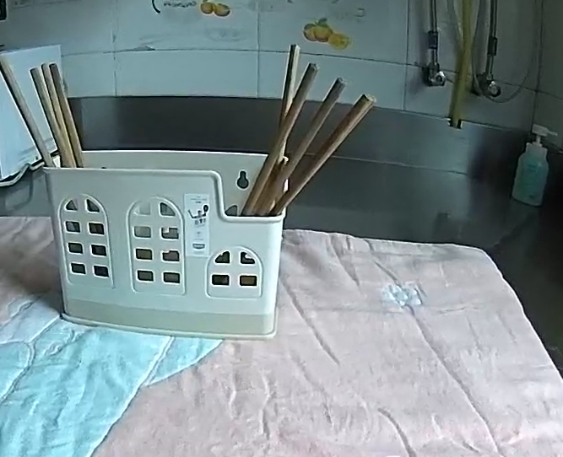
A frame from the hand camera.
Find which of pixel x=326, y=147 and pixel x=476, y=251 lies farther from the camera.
Pixel x=476, y=251.

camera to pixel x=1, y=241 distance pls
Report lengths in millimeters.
Approx. 587 mm.

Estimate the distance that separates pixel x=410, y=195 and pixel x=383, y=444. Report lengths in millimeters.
Approx. 671 mm.

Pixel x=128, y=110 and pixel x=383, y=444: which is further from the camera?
Pixel x=128, y=110.

